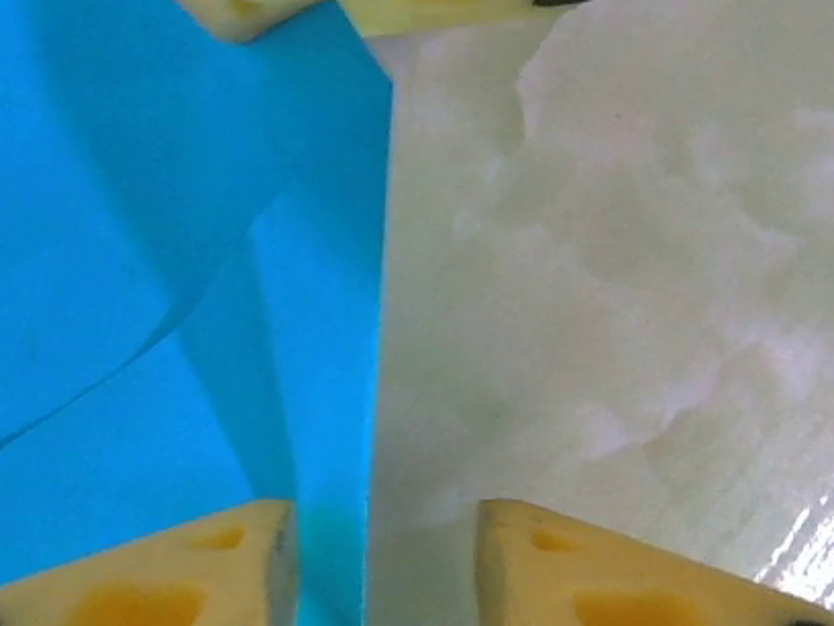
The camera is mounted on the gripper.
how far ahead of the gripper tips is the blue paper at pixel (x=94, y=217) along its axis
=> Along the tool axis, the blue paper at pixel (x=94, y=217) sits beyond the tool tip by 4.0 centimeters.
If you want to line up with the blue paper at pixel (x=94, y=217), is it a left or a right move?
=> With respect to the fingers, the blue paper at pixel (x=94, y=217) is located on the left.
